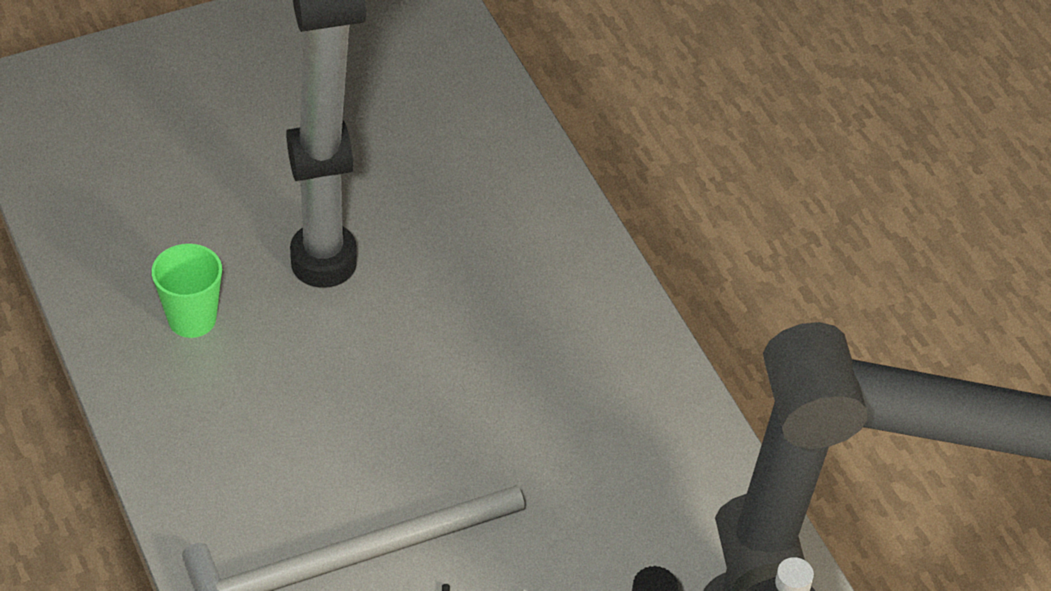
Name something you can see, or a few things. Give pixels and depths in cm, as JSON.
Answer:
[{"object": "cup", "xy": [188, 287], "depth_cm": 246.7}]

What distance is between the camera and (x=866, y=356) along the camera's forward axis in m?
3.32

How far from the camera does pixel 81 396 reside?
2397 millimetres

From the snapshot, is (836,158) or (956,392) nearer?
(956,392)

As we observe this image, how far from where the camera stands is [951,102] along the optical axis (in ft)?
12.02

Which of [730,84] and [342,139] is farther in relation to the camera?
[730,84]

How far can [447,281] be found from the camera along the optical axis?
99.13 inches

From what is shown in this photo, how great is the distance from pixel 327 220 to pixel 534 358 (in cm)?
26.5

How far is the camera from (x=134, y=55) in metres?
2.72

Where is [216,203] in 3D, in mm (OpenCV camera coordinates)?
(-346, -104, 2576)

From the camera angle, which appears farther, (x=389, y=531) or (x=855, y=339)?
(x=855, y=339)

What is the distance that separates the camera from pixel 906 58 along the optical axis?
3721mm

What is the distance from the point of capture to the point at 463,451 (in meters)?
2.37

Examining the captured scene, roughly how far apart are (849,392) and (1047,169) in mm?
1774

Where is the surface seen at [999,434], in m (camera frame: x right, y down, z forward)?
(0.408, 0.120, 1.979)

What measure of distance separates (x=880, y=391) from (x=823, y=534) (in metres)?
1.21

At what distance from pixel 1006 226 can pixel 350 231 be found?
134.7 cm

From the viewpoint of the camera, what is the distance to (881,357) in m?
3.32
